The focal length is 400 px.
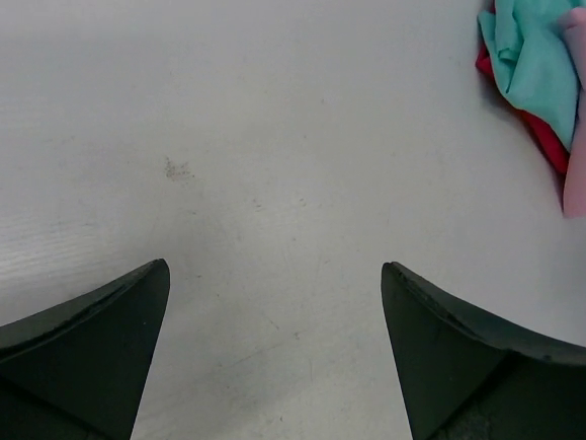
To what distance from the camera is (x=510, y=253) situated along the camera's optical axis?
44.5 cm

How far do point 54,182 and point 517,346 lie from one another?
0.219m

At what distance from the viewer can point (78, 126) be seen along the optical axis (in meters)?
0.219

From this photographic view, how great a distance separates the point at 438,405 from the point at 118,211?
19.2cm

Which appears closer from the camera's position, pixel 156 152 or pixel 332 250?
pixel 156 152

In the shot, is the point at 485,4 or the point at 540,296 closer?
the point at 540,296

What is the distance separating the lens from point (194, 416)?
226mm

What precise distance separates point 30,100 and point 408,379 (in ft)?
0.736

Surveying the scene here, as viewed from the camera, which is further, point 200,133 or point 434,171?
point 434,171

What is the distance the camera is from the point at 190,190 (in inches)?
9.81

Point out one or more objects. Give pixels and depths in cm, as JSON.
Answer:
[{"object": "red tee", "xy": [540, 130], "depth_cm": 50.0}]

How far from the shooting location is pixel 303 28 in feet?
1.075

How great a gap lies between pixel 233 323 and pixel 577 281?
500 mm

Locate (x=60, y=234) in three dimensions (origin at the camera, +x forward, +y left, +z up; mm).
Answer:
(205, 121, -8)

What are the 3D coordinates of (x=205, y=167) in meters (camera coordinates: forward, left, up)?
(0.258, 0.056, 0.034)

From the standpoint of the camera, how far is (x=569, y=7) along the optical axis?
0.492 meters

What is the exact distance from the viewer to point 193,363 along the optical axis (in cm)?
23.1

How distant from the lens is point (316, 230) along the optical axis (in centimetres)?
29.8
